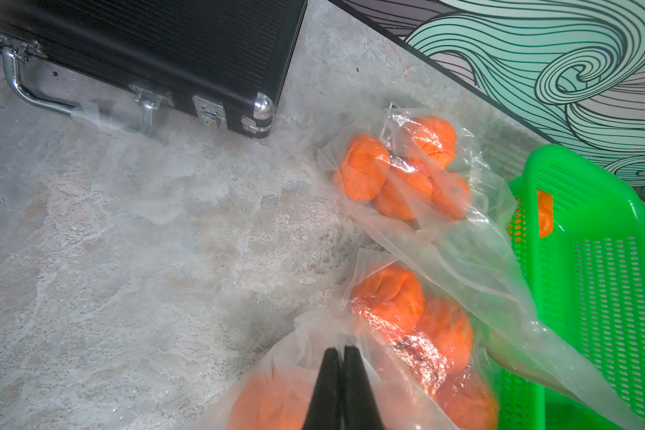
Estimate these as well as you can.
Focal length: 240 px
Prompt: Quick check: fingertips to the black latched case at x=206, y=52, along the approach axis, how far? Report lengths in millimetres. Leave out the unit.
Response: 182

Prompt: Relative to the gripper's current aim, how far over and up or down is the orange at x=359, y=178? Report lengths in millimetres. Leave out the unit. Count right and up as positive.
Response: (20, 12)

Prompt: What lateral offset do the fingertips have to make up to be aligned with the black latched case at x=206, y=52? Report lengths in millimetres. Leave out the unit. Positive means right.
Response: -114

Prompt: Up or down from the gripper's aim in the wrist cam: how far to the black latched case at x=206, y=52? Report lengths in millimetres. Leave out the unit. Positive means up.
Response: 114

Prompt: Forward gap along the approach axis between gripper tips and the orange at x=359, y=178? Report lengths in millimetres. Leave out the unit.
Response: 175

